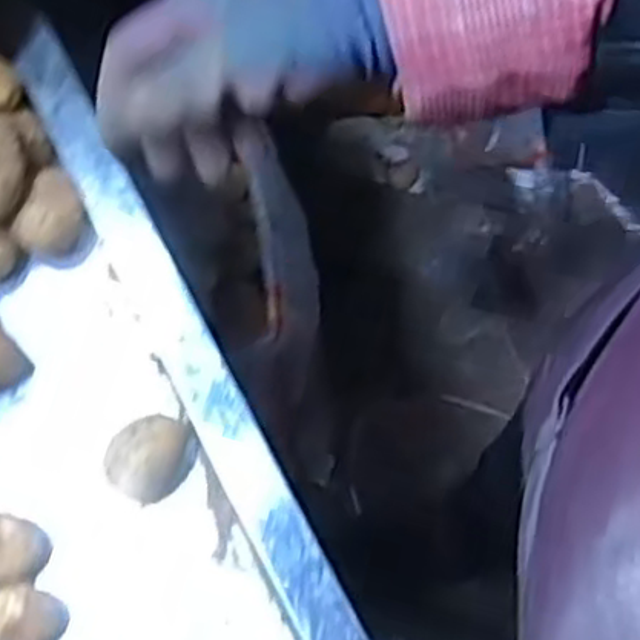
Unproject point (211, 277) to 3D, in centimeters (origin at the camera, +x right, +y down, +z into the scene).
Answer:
(-8.8, -3.6, 79.2)

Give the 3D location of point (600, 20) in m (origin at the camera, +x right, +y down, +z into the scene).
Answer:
(0.110, -0.117, 0.377)

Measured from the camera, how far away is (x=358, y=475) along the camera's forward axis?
3.962ft

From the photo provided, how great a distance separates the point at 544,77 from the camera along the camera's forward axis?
0.389 m

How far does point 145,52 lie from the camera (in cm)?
40.6

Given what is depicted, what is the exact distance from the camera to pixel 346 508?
1190mm

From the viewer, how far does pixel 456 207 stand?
1269 millimetres

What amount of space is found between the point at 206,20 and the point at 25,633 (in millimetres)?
289

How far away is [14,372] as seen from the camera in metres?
0.518

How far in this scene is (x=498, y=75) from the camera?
1.276ft

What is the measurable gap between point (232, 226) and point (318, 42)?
1.281 ft

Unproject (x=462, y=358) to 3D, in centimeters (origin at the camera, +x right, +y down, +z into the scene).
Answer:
(17.9, 4.4, 126.2)

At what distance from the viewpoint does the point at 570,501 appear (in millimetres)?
336

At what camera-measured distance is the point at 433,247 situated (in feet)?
4.183

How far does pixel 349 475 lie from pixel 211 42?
2.819ft
